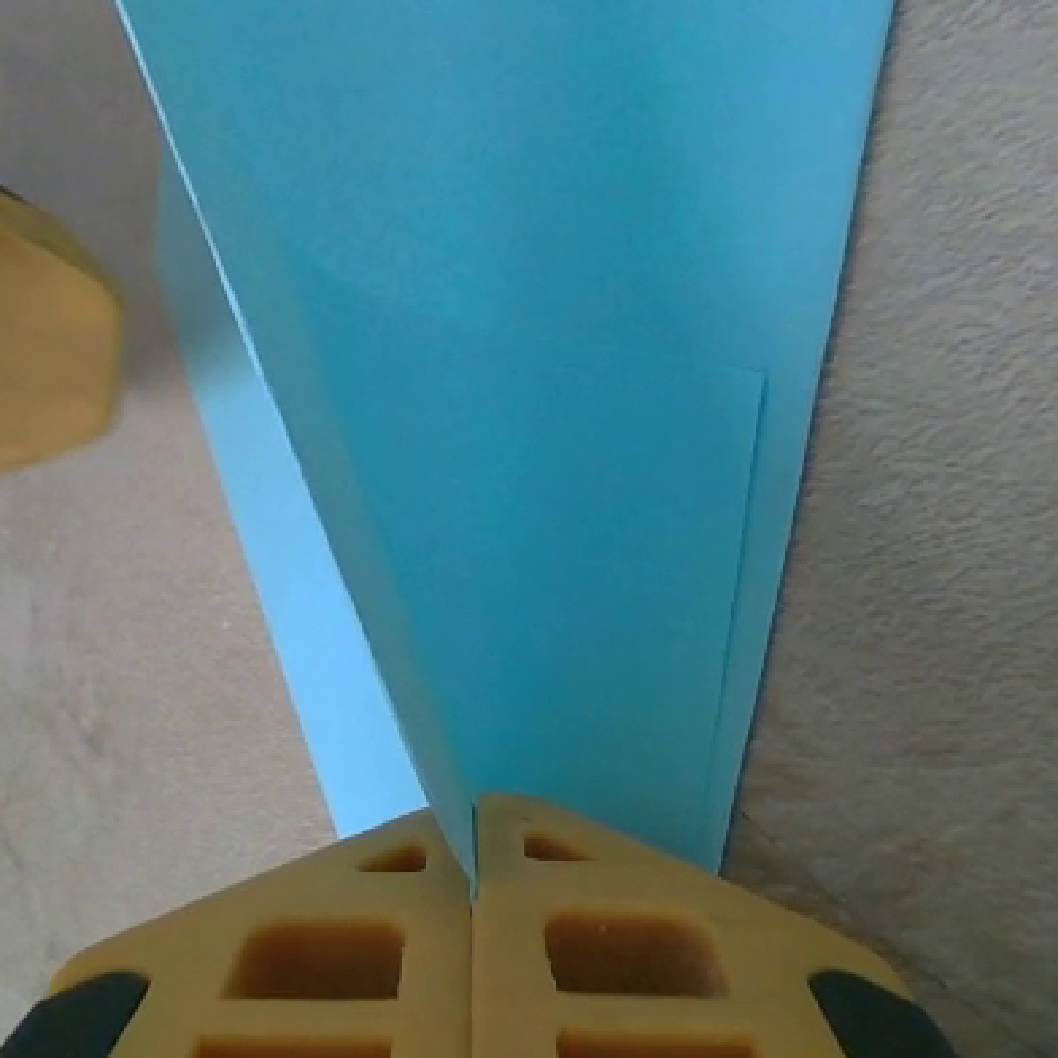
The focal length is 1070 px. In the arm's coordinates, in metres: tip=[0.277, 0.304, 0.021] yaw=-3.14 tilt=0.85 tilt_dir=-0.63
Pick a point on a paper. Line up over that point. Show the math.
Paper: at (535, 284)
Spot straight below the gripper: (552, 822)
Gap right in the picture ≈ 0.000 m
Gap up in the picture ≈ 0.051 m
Picture right, in the arm's axes = (cos(yaw), sin(yaw)) = (cos(-3.14), sin(-3.14)) = (-1.000, -0.002)
Picture up, in the arm's axes = (-sin(yaw), cos(yaw)) = (0.002, -1.000)
Move = gap right · picture right + gap up · picture up = 0.000 · (-1.000, -0.002) + 0.051 · (0.002, -1.000) = (0.000, -0.051) m
Target = tip + move = (0.277, 0.304) + (0.000, -0.051) = (0.277, 0.253) m
Distance to move = √(0.000² + (-0.051)²) = 0.051 m
Lined up already (within 0.02 m)? 0.051 ≥ 0.02, so no
